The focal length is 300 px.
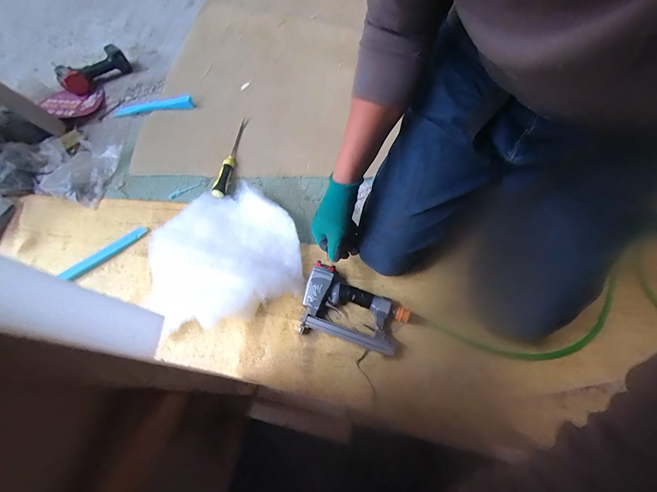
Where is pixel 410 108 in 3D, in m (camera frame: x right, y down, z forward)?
(0.130, -0.217, 0.468)

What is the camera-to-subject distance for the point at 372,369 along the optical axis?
550 mm

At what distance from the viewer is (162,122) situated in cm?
81.8

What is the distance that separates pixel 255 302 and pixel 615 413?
0.521 metres

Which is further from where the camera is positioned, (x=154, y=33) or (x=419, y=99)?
(x=154, y=33)

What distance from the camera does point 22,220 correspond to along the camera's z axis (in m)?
0.686

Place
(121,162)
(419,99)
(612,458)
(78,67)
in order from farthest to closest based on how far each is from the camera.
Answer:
(78,67)
(121,162)
(419,99)
(612,458)

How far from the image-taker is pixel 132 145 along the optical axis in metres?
0.771

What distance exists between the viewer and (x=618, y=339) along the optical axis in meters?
0.565

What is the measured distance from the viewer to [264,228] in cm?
64.1

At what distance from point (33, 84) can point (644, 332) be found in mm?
1546

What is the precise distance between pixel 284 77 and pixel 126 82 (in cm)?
46.7

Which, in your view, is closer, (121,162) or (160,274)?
(160,274)

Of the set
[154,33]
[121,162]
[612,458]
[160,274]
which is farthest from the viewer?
[154,33]

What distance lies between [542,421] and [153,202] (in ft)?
2.950

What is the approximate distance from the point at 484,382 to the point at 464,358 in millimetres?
48

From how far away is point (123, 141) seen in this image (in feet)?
2.530

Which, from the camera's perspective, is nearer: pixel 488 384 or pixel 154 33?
pixel 488 384

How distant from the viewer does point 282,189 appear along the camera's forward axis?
72.9cm

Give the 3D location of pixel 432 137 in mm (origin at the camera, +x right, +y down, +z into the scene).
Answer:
(166, -175, 477)

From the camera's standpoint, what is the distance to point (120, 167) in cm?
74.5

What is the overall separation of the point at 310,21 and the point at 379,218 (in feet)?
2.637

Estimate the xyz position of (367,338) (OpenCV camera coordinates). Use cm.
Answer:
(7.5, 17.9, 57.5)
